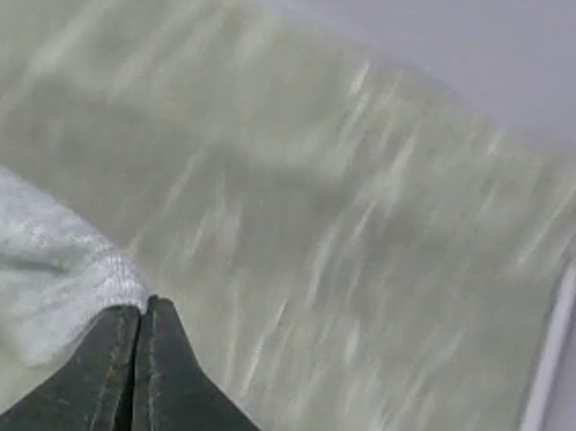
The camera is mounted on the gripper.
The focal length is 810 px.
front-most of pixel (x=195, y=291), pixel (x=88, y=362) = Pixel (x=88, y=362).
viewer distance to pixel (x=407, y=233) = 0.516 m.
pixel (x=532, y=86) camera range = 0.501 m.
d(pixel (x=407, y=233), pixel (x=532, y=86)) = 0.113 m.
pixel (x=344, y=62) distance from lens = 0.533 m.
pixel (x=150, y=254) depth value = 0.467 m.
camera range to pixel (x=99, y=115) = 0.478 m.
